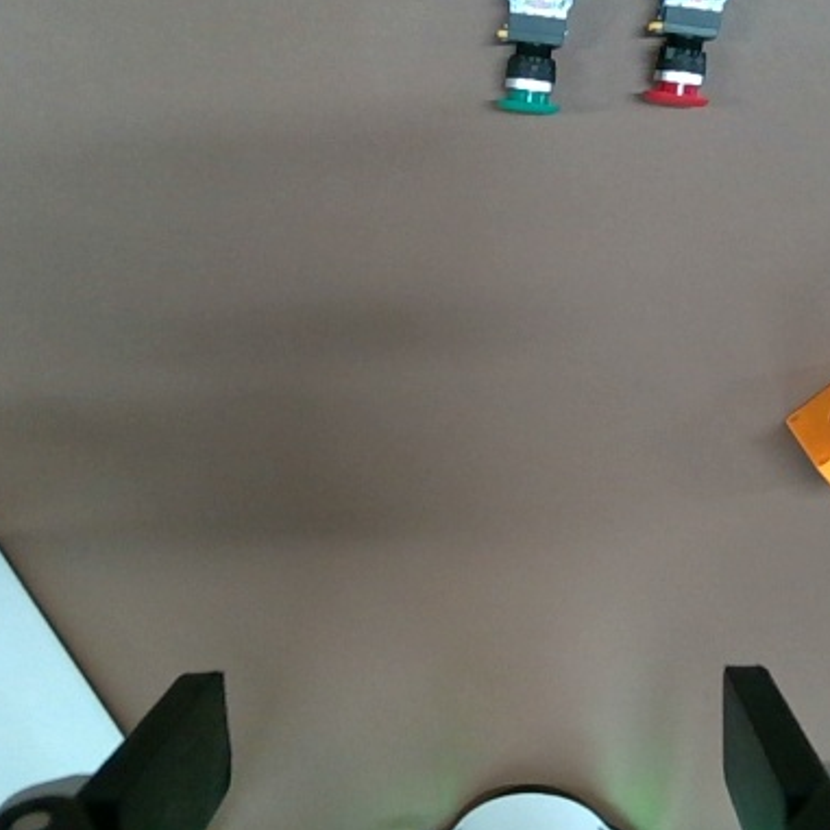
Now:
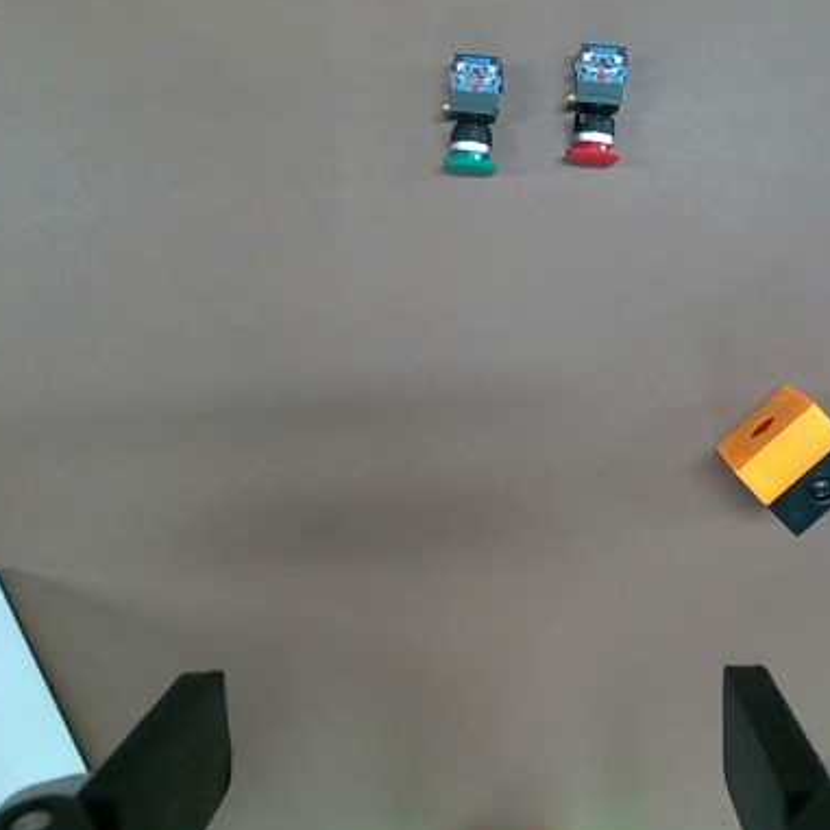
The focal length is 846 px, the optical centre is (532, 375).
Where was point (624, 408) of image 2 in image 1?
[688, 379]
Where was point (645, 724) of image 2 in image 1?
[686, 681]
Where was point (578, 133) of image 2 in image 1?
[662, 71]
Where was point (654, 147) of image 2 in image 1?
[748, 83]
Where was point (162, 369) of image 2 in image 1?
[165, 328]
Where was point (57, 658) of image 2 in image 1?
[73, 621]
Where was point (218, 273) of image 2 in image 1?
[226, 221]
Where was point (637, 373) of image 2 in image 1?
[706, 342]
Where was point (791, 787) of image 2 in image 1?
on the gripper
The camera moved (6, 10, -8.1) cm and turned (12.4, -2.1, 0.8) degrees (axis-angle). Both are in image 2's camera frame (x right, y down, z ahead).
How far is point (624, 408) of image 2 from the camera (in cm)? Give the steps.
Same point in image 1: (688, 379)
Lens distortion: small
Without the rotation = (688, 379) rotated by (-12.4, 2.1, -0.8) degrees = (726, 563)
Parallax in y = 563 - 408 = 155 px
Pixels from centre = 563 - 375 = 188 px
Depth = (focal length * move down - pixels from centre * move ahead) / parallax = (846 * 10 - 188 * (-8.1)) / 155 = (8460 - (-1522.8)) / 155 = 9982.8 / 155 = 64.4 cm
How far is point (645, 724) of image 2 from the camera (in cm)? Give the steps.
Same point in image 1: (686, 681)
Lens distortion: small
Without the rotation = (686, 681) rotated by (-12.4, 2.1, -0.8) degrees = (744, 910)
Parallax in y = 910 - 724 = 186 px
Pixels from centre = 910 - 375 = 535 px
Depth = (focal length * move down - pixels from centre * move ahead) / parallax = (846 * 10 - 535 * (-8.1)) / 186 = (8460 - (-4333.5)) / 186 = 12793.5 / 186 = 68.8 cm
